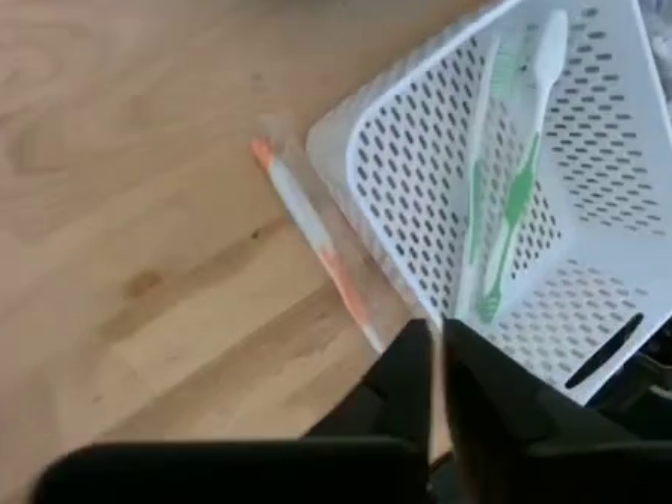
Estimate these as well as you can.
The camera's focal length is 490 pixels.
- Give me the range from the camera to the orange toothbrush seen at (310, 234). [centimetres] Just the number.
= 26.0
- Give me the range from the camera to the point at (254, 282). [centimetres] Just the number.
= 26.3
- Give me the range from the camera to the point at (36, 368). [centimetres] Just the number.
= 22.9
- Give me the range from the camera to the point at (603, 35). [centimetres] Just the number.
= 20.6
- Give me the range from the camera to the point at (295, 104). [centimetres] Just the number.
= 23.4
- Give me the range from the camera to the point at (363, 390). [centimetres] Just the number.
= 7.3
